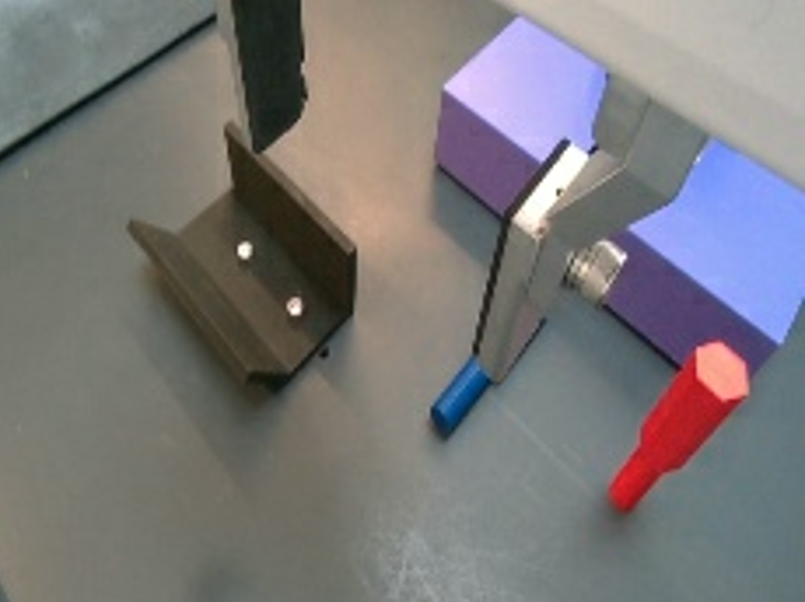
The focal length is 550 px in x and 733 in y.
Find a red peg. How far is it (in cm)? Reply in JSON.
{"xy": [712, 379], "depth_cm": 22.2}
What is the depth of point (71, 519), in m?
0.297
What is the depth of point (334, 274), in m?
0.342
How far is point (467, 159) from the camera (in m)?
0.391
